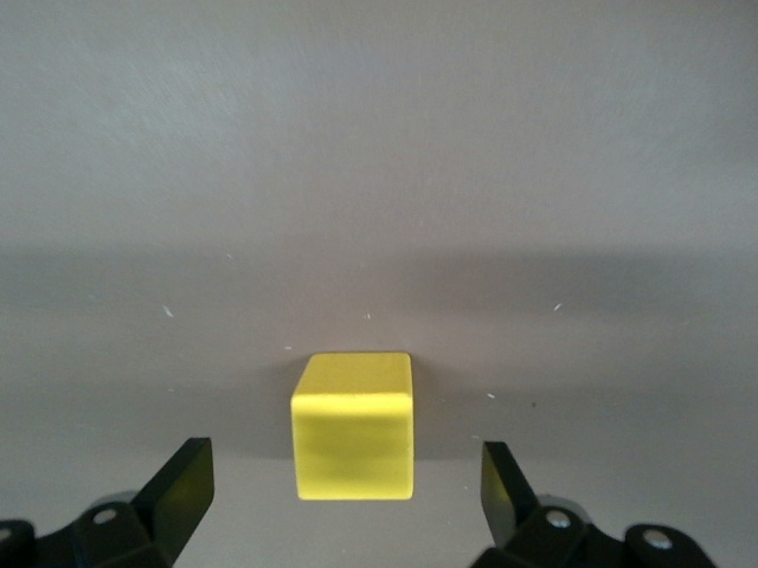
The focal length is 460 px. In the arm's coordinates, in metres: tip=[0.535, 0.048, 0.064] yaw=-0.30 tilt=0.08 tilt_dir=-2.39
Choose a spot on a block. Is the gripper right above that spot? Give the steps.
Block: at (353, 397)
Spot straight below the gripper: (357, 421)
Error right in the picture ~ -0.002 m
Error up in the picture ~ 0.009 m
Picture right, in the arm's axes = (cos(yaw), sin(yaw)) = (cos(-0.30), sin(-0.30)) = (0.955, -0.296)
Picture up, in the arm's axes = (-sin(yaw), cos(yaw)) = (0.296, 0.955)
Move = error right * picture right + error up * picture up = -0.002 * (0.955, -0.296) + 0.009 * (0.296, 0.955) = (0.001, 0.009) m
New position = tip + move = (0.535, 0.048) + (0.001, 0.009) = (0.536, 0.057) m
Length of the move = sqrt(0.001**2 + 0.009**2) = 0.009 m
Lined up (within 0.02 m)? 0.009 < 0.02, so yes
